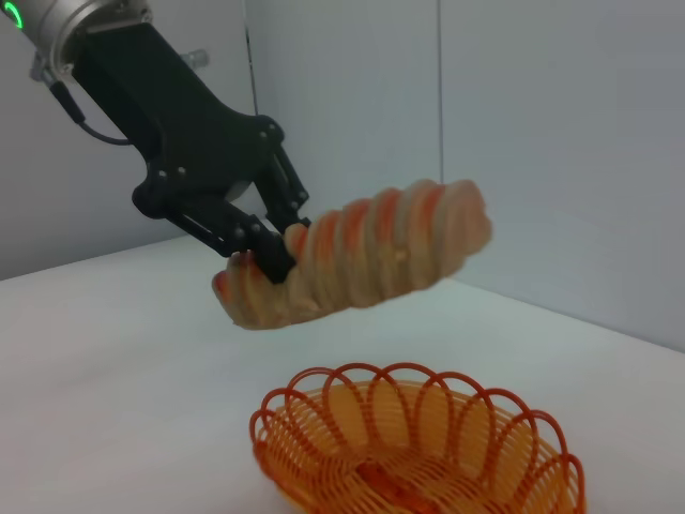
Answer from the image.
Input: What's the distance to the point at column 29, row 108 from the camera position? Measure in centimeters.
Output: About 84.2 centimeters.
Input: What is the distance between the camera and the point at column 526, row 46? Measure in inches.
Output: The point at column 526, row 46 sits about 22.3 inches away.
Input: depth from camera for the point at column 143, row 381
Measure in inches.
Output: Looks like 21.4 inches.
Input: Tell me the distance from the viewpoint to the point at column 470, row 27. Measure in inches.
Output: Around 24.2 inches.
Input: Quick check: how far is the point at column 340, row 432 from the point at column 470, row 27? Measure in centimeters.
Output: approx 40.2 centimeters
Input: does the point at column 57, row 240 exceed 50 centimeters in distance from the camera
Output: Yes
